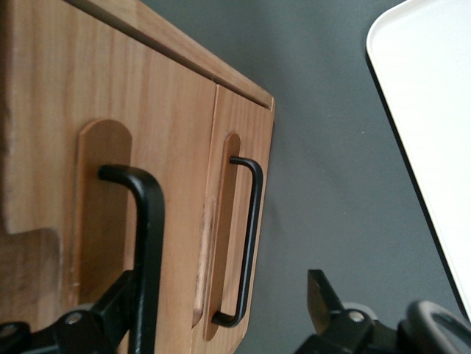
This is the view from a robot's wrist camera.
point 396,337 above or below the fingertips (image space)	Below.
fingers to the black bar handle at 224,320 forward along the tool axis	11.7 centimeters.
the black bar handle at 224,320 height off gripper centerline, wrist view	Down by 10.7 centimeters.
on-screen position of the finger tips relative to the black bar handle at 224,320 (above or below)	Above.
